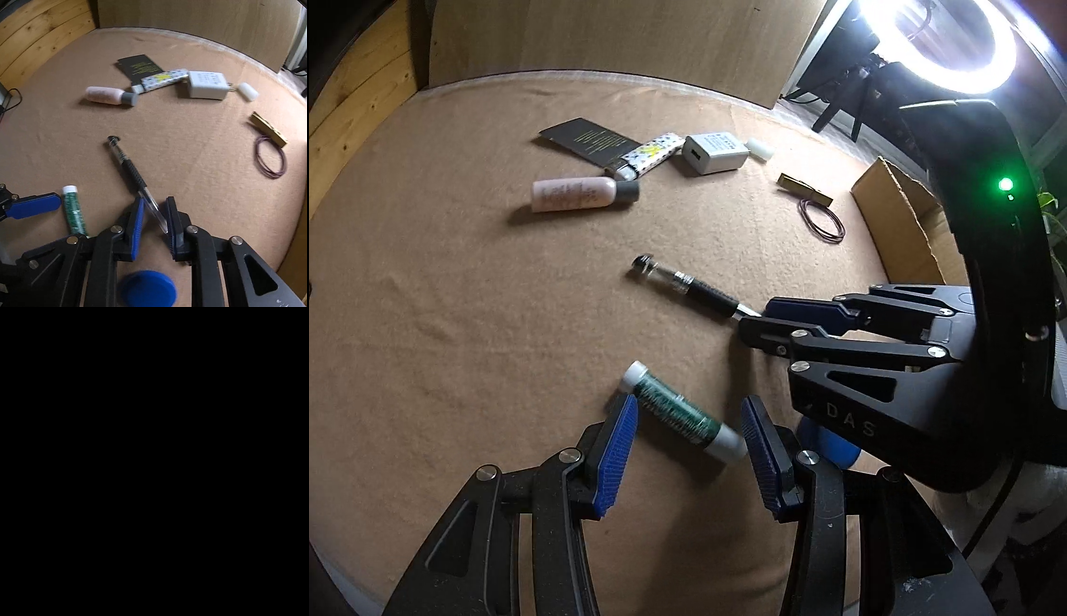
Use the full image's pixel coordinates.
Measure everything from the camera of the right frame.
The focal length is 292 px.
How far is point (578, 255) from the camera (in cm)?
16.0
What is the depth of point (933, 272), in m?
0.19
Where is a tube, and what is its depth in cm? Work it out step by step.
Location: (683, 412)
Opposite edges: (672, 431), (692, 403)
Size in pixels = sqrt((692 - 672)**2 + (431 - 403)**2) = 34 px
Physical size ~ 1.6 cm
Distance from the camera = focal length * physical size / size in pixels = 292 * 1.6 / 34 = 13.7 cm
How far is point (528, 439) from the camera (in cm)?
11.6
